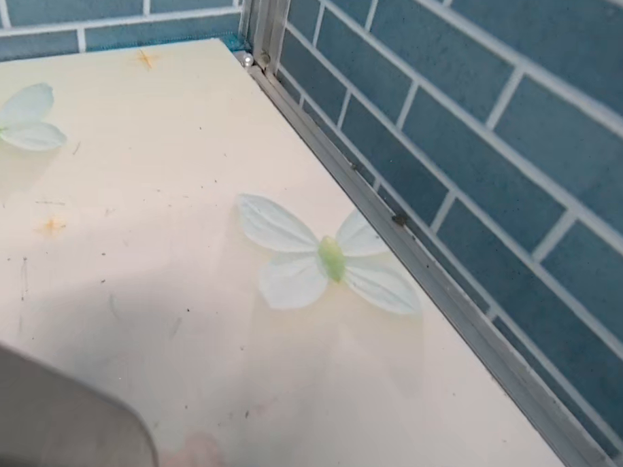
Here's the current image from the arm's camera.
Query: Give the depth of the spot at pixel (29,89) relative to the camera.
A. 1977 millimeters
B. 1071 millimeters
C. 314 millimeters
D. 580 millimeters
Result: C
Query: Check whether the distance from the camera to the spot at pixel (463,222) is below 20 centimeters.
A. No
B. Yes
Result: A
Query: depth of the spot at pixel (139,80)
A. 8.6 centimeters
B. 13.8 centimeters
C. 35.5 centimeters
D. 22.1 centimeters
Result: C
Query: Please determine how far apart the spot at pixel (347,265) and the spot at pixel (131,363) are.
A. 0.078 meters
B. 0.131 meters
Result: B
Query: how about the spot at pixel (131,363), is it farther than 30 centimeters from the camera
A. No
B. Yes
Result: A
